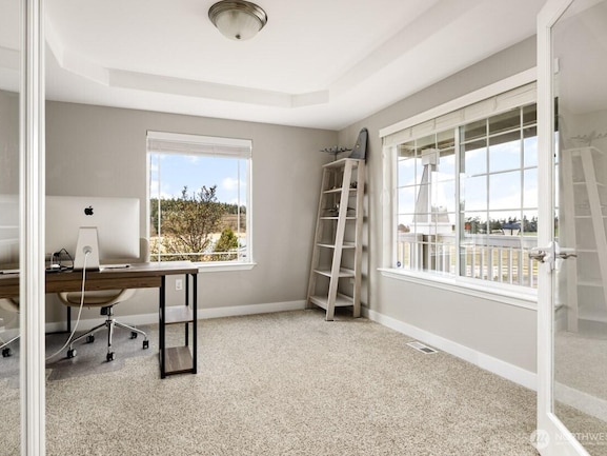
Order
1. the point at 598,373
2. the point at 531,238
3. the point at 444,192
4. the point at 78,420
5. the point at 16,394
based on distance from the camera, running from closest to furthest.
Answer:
the point at 16,394 < the point at 598,373 < the point at 78,420 < the point at 531,238 < the point at 444,192

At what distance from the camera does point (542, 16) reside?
1.81 metres

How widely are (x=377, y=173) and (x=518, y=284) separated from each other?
6.33 ft

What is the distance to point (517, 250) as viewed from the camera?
275 centimetres

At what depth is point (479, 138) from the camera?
119 inches

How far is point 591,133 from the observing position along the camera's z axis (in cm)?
148

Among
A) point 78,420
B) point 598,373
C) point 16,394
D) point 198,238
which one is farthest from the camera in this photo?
point 198,238

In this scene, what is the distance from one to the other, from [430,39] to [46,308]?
166 inches

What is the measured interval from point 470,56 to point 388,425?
103 inches

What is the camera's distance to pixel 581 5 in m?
1.53

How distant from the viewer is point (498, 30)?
7.99 ft

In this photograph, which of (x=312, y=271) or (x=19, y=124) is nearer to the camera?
(x=19, y=124)

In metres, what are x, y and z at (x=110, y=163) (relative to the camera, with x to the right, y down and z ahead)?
(-2.09, -0.69, 3.94)

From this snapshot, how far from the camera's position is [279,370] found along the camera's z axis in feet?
9.25

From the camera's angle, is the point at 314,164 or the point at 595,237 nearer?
the point at 595,237

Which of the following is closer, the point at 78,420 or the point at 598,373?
the point at 598,373

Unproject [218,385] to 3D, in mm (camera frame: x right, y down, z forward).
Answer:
(-590, 1090, 2529)

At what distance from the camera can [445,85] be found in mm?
3221

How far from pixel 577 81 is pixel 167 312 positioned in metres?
2.92

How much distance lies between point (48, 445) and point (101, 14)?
264cm

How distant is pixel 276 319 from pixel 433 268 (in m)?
1.86

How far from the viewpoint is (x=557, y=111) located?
68.0 inches

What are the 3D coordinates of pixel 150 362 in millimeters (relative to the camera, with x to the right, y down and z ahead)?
(-1224, 1079, 2921)
